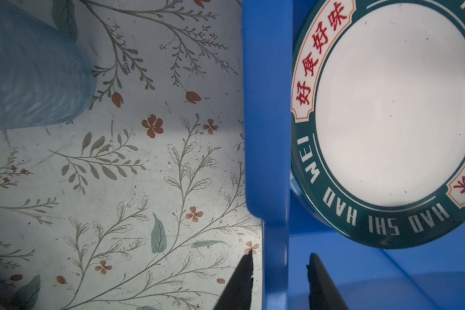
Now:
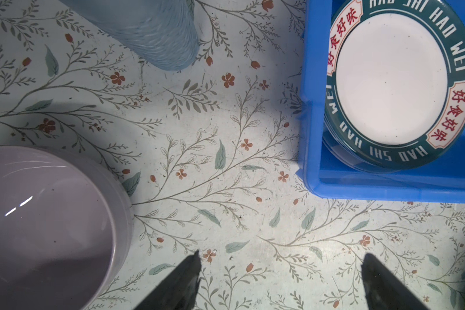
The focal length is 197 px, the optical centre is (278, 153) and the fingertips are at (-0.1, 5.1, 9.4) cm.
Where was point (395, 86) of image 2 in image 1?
[405, 120]
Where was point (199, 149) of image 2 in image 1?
[124, 231]
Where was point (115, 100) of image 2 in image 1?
out of view
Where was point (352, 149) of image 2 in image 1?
[343, 231]
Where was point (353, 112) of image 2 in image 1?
[342, 169]
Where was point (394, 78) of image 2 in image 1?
[404, 108]
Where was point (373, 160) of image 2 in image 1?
[373, 240]
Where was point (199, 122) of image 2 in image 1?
[116, 193]
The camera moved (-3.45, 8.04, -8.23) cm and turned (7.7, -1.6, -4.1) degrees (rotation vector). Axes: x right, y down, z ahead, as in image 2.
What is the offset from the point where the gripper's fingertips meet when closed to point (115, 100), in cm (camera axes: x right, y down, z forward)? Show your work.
In image 1: out of view, so can't triangulate
Depth ≈ 23.3 cm
Right of the camera ≈ -19.3 cm
Down from the camera ≈ -5.8 cm
From the fingertips = (right, down, depth) - fingertips = (-19.3, -5.8, 23.3) - (-0.1, 5.1, 9.4) = (-19.2, -10.9, 13.9) cm
Would the fingertips close on that exact spot? no
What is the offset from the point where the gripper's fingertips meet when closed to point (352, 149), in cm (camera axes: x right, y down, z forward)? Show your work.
In image 1: (343, 231)
Lens distortion: small
With the camera's turn undone = (343, 231) rotated by (-7.7, 1.6, 4.1) degrees = (347, 270)
Shift in y = 270 - 149 = 121 px
Pixels from centre = 270 - 153 = 117 px
Depth = (focal length × move down - pixels from centre × move ahead) / shift = (197 × 8.04 - 117 × (-8.23)) / 121 = (1583.88 - (-962.91)) / 121 = 2546.79 / 121 = 21.0 cm
Right of the camera = (x - centre x) × depth / focal length = (352 - 278) × 21.0 / 197 = 7.9 cm
Down from the camera = (y - centre y) × depth / focal length = (149 - 153) × 21.0 / 197 = -0.4 cm
From the fingertips = (right, down, depth) - fingertips = (7.9, -0.4, 21.0) - (-0.1, 5.1, 9.4) = (8.0, -5.5, 11.6) cm
Would the fingertips close on that exact spot? no
